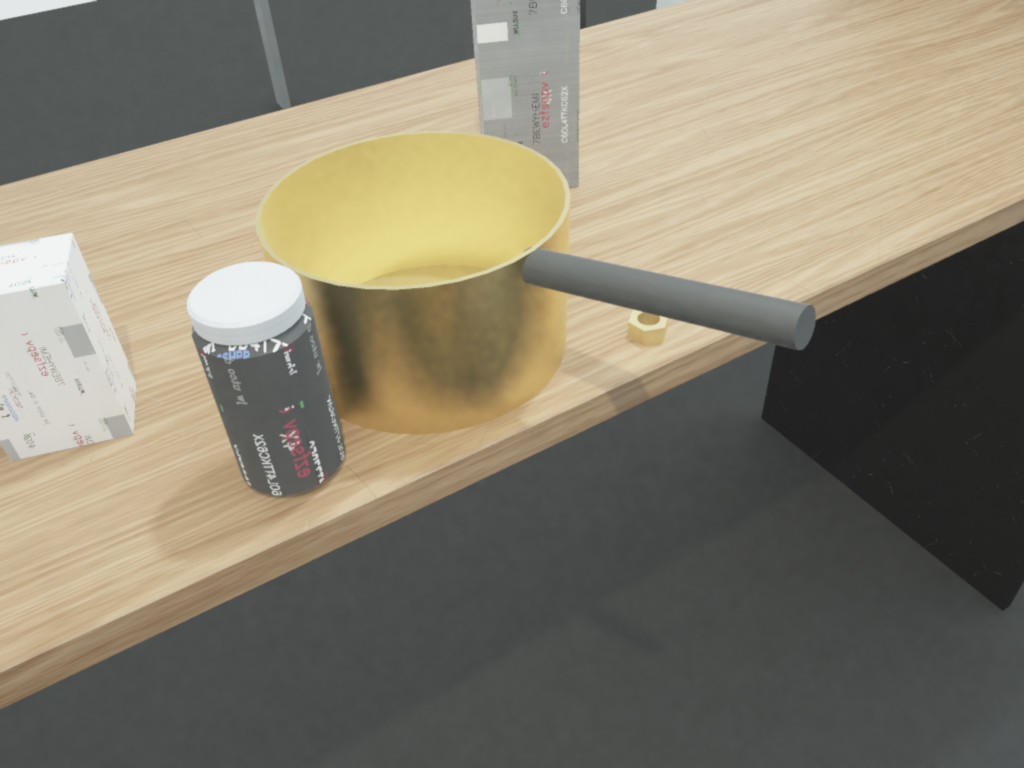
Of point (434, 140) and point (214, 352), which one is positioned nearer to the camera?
point (214, 352)

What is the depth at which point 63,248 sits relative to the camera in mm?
519

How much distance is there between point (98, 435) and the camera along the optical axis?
1.850 ft

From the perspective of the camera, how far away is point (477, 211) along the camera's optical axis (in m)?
0.664

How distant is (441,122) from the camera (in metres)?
0.913

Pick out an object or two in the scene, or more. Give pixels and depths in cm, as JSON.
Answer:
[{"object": "nut", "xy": [647, 328], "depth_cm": 61.1}, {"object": "pot", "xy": [473, 320], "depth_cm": 50.8}]

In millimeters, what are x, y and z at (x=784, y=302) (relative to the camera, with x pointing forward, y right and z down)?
(410, 128, -38)

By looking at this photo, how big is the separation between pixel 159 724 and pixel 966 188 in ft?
4.572

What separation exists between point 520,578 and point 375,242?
1.066 metres

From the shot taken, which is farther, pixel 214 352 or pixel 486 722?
pixel 486 722

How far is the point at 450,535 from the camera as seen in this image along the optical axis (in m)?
1.708

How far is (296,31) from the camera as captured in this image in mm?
3933

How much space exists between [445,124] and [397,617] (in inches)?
38.06

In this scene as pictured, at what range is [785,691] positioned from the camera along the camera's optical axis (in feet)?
4.694

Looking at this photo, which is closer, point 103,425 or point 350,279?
point 103,425

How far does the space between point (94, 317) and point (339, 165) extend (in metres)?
0.196

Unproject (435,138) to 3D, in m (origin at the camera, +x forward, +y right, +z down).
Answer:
(0.633, -0.056, -0.178)

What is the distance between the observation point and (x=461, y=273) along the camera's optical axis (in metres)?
0.690
